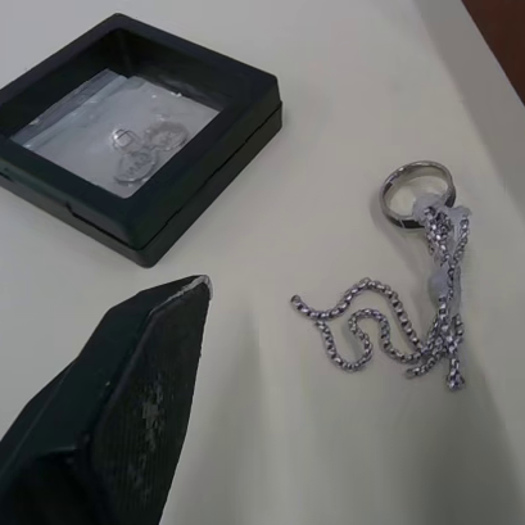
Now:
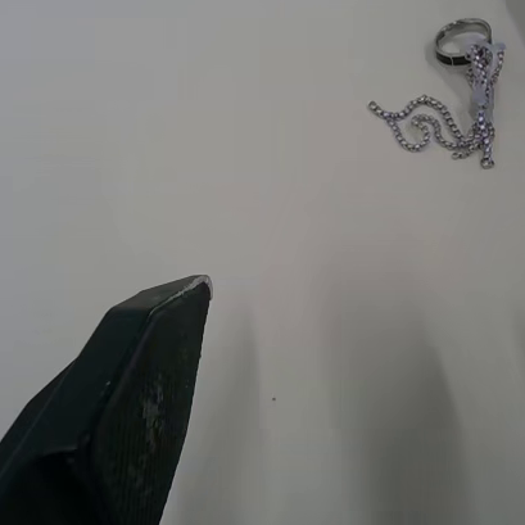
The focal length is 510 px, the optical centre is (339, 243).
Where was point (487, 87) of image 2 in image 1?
[450, 267]
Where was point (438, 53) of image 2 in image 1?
[385, 212]
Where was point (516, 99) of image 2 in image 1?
[494, 269]
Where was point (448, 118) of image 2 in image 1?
[400, 312]
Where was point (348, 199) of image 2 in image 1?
[254, 465]
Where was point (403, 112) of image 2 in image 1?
[338, 308]
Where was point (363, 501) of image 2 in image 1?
out of view
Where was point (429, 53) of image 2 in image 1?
[374, 208]
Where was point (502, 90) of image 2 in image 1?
[474, 257]
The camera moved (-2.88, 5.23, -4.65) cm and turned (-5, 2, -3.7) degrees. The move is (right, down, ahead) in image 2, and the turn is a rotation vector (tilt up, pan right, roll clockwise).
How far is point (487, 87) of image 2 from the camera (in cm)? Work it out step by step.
Same point in image 1: (450, 267)
Lens distortion: small
With the camera's turn undone = (450, 267) rotated by (5, -2, 3.7) degrees = (431, 229)
Disparity in y = 229 − 87 = 142 px
Pixels from centre = 229 − 243 = -14 px
Depth = (focal length × move down − pixels from centre × move ahead) / disparity = (510 × 5.23 − (-14) × (-4.65)) / 142 = (2667.3 − 65.1) / 142 = 2602.2 / 142 = 18.3 cm
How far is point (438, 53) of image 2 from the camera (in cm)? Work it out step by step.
Same point in image 1: (385, 212)
Lens distortion: small
With the camera's turn undone = (385, 212) rotated by (5, -2, 3.7) degrees = (371, 170)
Disparity in y = 170 − 53 = 117 px
Pixels from centre = 170 − 243 = -73 px
Depth = (focal length × move down − pixels from centre × move ahead) / disparity = (510 × 5.23 − (-73) × (-4.65)) / 117 = (2667.3 − 339.45) / 117 = 2327.85 / 117 = 19.9 cm
